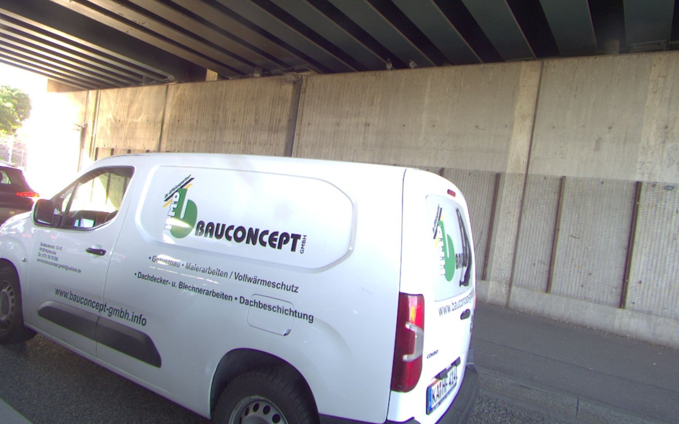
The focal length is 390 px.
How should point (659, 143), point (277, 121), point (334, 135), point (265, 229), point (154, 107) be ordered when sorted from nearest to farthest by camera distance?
point (265, 229) → point (659, 143) → point (334, 135) → point (277, 121) → point (154, 107)

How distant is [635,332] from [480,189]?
328cm

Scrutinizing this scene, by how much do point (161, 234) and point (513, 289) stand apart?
6449mm

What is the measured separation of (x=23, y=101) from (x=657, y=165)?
89138 millimetres

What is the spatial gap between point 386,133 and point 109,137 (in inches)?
436

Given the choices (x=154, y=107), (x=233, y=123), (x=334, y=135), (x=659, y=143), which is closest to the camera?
(x=659, y=143)

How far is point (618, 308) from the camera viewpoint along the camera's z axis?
252 inches

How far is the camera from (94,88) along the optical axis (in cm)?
1657

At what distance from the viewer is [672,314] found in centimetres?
607

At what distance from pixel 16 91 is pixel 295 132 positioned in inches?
3240

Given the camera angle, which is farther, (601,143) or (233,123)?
(233,123)

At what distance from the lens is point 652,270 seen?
624 cm

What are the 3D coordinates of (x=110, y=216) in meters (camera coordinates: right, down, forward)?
(-1.60, 0.03, 2.65)

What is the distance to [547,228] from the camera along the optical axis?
698 cm

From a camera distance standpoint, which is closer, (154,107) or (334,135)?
(334,135)

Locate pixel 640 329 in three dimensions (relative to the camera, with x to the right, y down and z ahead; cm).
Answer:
(477, 180, 626)

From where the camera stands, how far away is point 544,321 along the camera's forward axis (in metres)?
6.59

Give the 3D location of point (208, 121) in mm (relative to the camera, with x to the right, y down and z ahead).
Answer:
(-3937, -2614, 11496)

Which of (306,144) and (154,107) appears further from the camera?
(154,107)

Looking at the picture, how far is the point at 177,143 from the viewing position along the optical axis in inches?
478

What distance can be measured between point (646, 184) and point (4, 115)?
7320 cm

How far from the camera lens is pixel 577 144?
22.5 feet

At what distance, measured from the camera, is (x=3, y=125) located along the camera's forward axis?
55069mm
